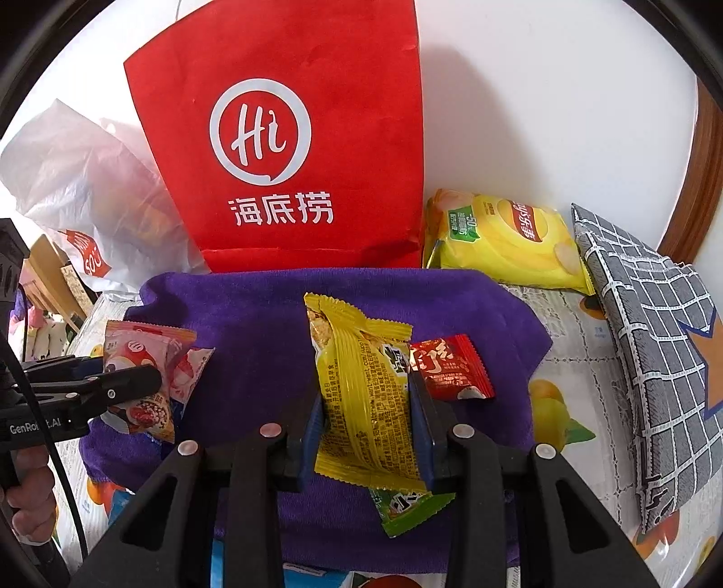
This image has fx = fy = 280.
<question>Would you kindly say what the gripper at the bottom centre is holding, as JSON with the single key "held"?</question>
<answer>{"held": "yellow packet"}</answer>
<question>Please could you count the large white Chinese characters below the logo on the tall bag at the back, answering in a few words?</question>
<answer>Three characters</answer>
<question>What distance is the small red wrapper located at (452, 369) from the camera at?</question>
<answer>about 16.7cm</answer>
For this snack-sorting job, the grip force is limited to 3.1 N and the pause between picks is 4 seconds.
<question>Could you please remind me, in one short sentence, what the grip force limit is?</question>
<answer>The grip force limit is 3.1 N.</answer>
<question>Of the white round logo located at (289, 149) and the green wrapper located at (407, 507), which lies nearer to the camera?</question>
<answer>the green wrapper</answer>
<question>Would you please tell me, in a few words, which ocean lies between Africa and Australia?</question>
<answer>The Indian Ocean</answer>
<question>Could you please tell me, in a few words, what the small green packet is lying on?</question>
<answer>A purple cloth</answer>
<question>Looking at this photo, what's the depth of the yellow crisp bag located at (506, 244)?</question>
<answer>about 22.5cm</answer>
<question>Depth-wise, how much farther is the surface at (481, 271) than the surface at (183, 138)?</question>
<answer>about 7.5cm</answer>
